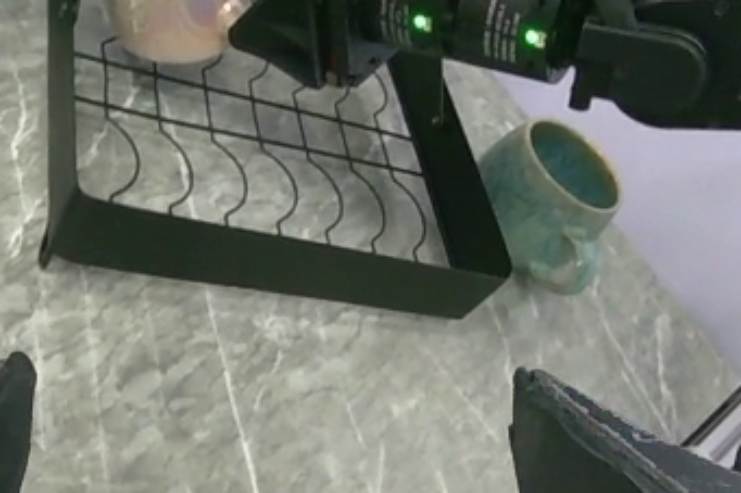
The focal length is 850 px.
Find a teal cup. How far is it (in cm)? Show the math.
Location: (559, 207)
Opposite edges: (530, 125), (588, 284)
Apparent size = √((588 - 530)² + (284 - 125)²) = 169 px
True size ≈ 12.9 cm
Depth = focal length · true size / apparent size = 850 · 12.9 / 169 = 64.9 cm
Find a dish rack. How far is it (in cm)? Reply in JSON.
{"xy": [222, 174], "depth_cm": 56.4}
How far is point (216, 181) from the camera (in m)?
0.557
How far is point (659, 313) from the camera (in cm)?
73.5
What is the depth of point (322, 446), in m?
0.481
